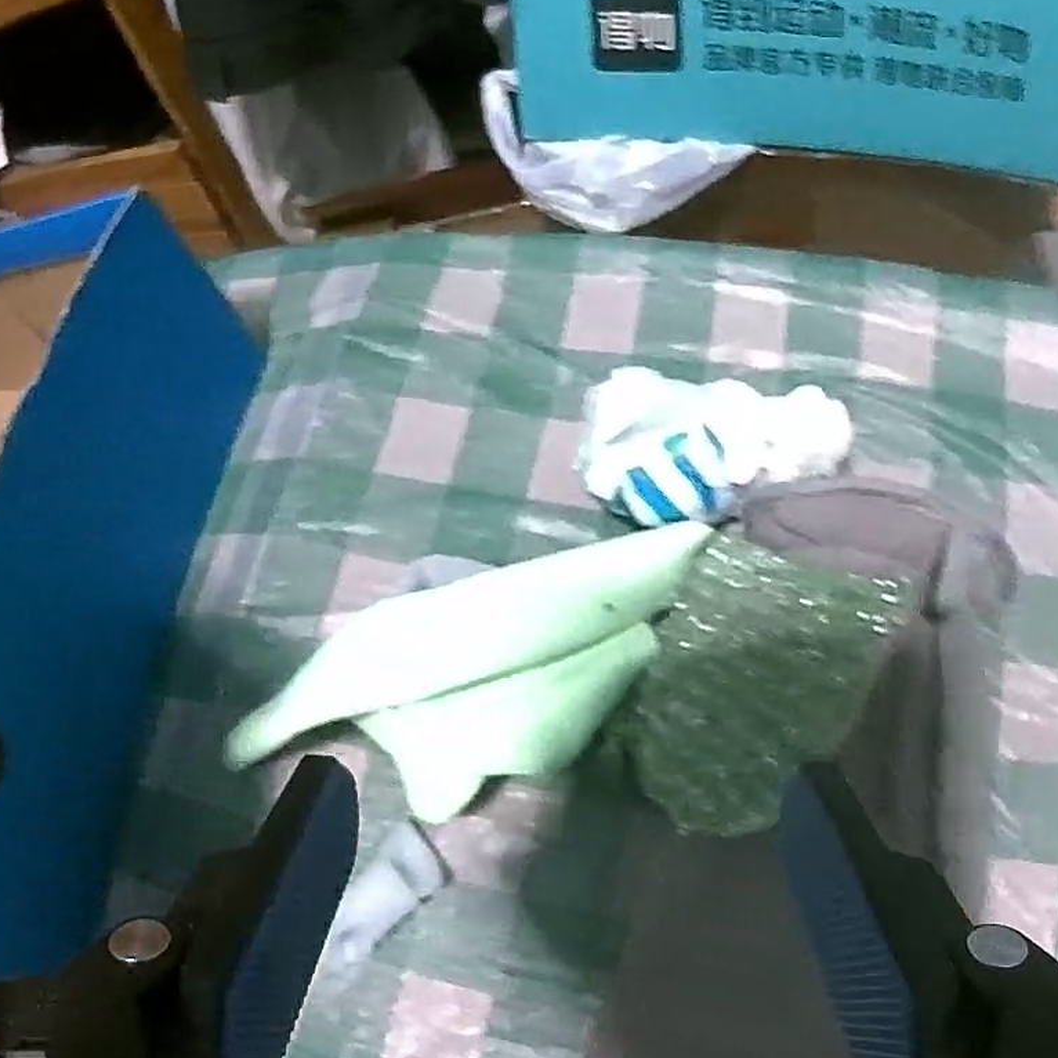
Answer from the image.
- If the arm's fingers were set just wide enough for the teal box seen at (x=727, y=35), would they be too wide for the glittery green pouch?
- Yes
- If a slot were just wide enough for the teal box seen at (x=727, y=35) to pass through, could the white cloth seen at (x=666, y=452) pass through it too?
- Yes
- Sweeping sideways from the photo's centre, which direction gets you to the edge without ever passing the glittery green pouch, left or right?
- Left
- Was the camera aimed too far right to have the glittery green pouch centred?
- No
